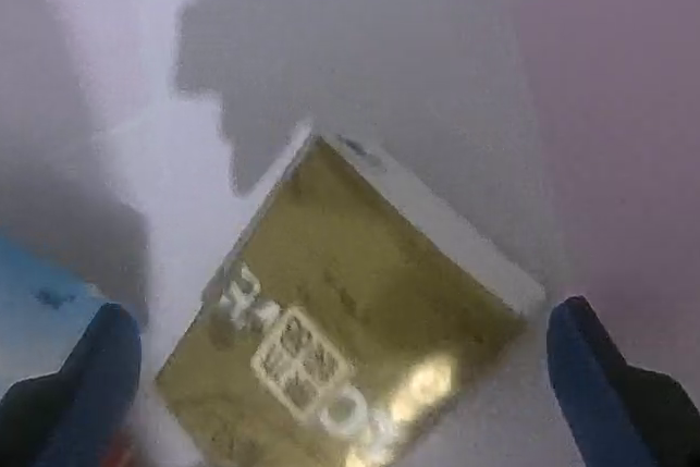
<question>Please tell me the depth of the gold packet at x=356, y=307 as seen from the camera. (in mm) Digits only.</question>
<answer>102</answer>
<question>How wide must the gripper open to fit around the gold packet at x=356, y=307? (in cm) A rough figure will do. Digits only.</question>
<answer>4</answer>
